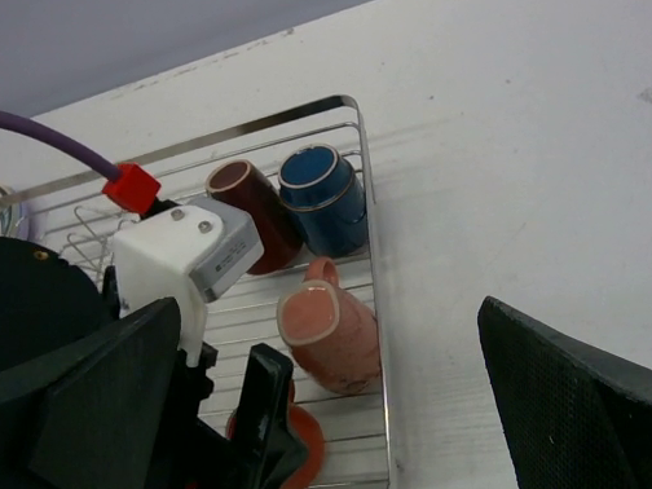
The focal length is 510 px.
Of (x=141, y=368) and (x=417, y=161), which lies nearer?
(x=141, y=368)

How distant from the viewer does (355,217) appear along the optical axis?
408 mm

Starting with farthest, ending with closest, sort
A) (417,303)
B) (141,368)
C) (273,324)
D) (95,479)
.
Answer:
(273,324) → (417,303) → (141,368) → (95,479)

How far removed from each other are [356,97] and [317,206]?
22.0 centimetres

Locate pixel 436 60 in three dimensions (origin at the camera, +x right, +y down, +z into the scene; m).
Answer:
(0.119, -0.199, 0.544)

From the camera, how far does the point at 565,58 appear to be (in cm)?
48.5

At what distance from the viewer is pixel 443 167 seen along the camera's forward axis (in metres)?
0.477

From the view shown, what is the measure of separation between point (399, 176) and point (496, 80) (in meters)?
0.140

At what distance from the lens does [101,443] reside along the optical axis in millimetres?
101

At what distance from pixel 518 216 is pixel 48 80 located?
0.713 m

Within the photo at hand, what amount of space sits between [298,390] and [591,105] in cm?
36.1

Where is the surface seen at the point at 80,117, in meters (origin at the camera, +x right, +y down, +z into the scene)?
(-0.356, -0.185, 0.735)

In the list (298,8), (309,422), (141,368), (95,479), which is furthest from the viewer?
(298,8)

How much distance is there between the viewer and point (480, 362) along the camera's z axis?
0.384 metres

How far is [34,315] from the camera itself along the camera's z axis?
0.496ft

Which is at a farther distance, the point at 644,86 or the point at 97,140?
the point at 97,140

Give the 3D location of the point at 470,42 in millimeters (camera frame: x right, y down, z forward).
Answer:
(154, -217, 539)

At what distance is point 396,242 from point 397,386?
5.02 inches

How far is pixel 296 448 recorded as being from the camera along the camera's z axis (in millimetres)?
301

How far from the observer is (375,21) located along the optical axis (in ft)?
1.990

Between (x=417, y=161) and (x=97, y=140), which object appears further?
(x=97, y=140)

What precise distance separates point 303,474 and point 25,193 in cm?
38.7

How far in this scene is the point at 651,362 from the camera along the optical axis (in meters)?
0.343
